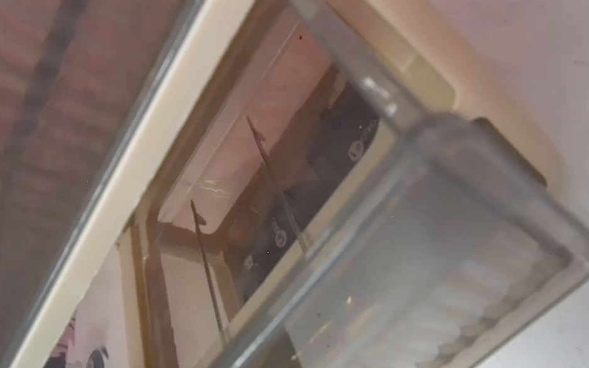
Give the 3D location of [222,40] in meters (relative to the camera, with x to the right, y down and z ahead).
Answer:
(-0.015, -0.028, 0.091)

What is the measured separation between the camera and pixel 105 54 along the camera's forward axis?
0.304ft

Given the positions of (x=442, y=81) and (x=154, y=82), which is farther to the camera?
(x=442, y=81)

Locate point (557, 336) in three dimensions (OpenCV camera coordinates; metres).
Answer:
(0.106, 0.057, 0.162)

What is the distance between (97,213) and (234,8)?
57 millimetres

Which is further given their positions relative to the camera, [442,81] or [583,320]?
[583,320]

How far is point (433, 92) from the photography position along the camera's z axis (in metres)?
0.126

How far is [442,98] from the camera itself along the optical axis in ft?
0.421

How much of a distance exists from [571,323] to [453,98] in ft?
0.335

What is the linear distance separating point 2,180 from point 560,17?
23.2 cm

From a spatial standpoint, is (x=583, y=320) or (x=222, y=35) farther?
(x=583, y=320)

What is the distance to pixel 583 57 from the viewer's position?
0.620ft

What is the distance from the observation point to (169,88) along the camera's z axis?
94mm

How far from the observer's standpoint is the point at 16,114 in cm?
9.5

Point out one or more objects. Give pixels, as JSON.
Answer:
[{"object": "drawer", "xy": [409, 255]}]

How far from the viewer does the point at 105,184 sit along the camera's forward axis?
104 millimetres

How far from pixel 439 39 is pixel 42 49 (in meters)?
0.098

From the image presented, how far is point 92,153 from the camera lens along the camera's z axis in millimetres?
102
